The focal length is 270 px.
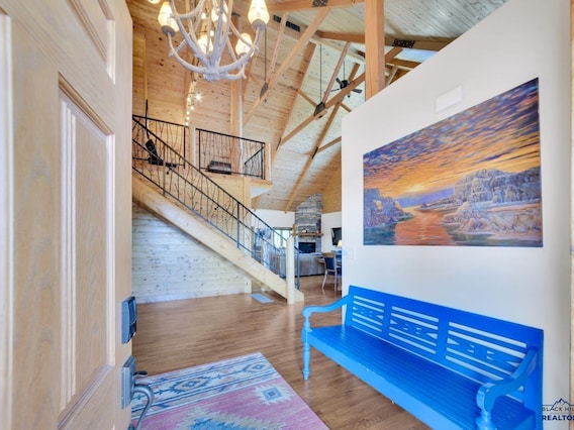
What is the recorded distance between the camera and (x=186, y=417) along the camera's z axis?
1946mm

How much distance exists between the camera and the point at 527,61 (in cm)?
150

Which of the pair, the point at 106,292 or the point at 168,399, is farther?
the point at 168,399

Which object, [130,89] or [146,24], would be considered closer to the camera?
[130,89]

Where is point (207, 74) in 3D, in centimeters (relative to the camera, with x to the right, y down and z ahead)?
(-88, -155, 295)

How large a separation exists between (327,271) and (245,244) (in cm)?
220

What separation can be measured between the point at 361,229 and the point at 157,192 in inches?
136

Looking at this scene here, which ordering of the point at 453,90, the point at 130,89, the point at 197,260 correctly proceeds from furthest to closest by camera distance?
the point at 197,260 → the point at 453,90 → the point at 130,89

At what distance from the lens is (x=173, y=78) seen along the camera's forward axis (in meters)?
6.85

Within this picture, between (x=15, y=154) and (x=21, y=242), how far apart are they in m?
0.12

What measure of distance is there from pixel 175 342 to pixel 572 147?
146 inches

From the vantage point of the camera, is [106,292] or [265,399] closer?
[106,292]

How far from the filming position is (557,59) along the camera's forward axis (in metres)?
1.38

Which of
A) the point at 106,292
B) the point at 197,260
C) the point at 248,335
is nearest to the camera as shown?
the point at 106,292

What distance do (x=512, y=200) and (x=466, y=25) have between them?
3.59 metres

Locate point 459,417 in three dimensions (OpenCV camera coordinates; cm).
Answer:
(83, 98, 135)

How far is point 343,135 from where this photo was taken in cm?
294

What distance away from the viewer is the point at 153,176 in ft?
16.3

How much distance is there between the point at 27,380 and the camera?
363 millimetres

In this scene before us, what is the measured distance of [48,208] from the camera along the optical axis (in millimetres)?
430

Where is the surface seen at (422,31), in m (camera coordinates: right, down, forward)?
(2.06, -2.80, 4.22)

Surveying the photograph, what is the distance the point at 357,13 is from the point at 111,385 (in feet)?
19.8

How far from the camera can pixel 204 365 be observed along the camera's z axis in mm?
2684
